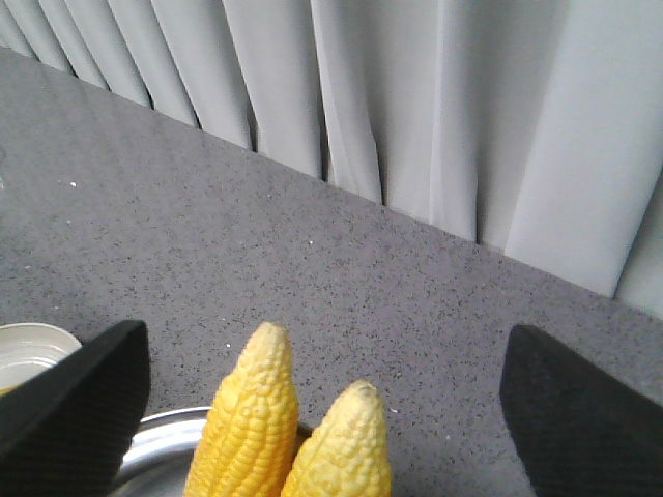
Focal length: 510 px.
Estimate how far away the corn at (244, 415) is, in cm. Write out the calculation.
Real span ~ 4.0 cm
Opposite edges: (212, 404), (295, 433)
Apparent span = sqrt((295 - 212)**2 + (433 - 404)**2) = 88 px
Distance from the camera = focal length * real span / apparent span = 510 * 4.0 / 88 = 23.2 cm
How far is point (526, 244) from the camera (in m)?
0.49
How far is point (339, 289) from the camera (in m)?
0.52
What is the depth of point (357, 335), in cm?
47.4
